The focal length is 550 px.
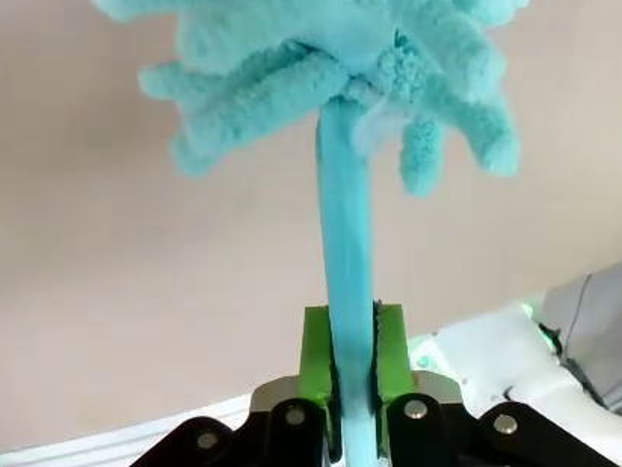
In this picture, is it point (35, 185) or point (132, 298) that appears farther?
point (132, 298)

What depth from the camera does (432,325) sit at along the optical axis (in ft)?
1.535

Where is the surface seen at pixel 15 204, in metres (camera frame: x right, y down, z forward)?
(-0.176, -0.015, 0.295)

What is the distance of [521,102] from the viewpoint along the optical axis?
36.7 cm

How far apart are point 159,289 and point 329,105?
11.14 inches

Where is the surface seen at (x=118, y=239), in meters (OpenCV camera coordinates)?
(-0.120, 0.004, 0.329)

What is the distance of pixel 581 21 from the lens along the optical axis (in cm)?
34.4

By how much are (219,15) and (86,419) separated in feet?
1.315

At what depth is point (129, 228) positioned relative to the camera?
32.8 cm

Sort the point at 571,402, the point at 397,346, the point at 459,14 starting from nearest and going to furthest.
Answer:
1. the point at 459,14
2. the point at 397,346
3. the point at 571,402

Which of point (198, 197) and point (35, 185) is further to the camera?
point (198, 197)

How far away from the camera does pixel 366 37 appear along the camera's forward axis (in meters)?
0.097

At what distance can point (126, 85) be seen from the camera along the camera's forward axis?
11.05 inches

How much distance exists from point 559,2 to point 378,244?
0.218m

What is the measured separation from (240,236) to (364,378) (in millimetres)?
238

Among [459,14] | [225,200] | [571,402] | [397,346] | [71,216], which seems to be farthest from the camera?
[571,402]

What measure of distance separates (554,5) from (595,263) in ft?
0.930

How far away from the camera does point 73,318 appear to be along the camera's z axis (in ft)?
1.143

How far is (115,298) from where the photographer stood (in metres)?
0.352

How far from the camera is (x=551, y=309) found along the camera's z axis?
6.520 ft

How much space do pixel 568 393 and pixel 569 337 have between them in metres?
1.857

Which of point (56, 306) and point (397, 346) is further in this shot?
point (56, 306)

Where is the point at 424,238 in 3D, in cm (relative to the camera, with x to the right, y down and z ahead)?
(8.6, 0.4, 40.9)
